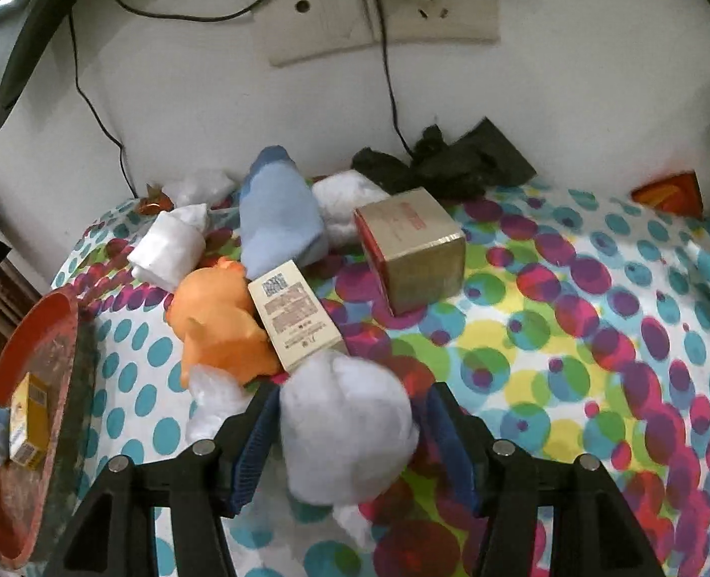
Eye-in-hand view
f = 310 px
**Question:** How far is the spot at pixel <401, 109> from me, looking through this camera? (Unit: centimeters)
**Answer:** 20.8

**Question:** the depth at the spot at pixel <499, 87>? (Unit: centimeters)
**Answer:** 17.0

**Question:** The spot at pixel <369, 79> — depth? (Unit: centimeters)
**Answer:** 19.4

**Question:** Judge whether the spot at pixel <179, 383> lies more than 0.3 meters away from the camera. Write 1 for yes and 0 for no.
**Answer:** 0

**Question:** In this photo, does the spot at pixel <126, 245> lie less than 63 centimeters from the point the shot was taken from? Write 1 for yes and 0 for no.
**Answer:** 1

